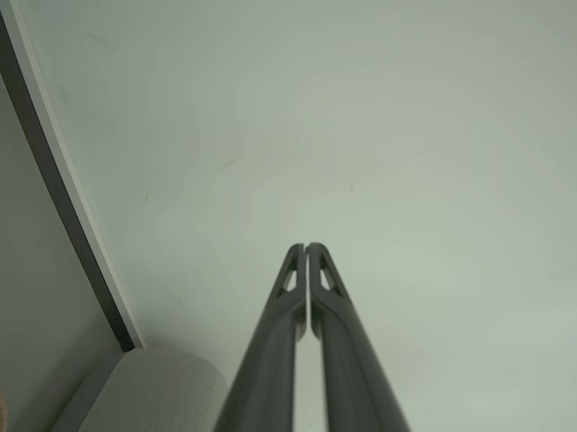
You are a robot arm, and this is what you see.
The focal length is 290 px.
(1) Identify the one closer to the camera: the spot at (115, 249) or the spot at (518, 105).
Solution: The spot at (518, 105)
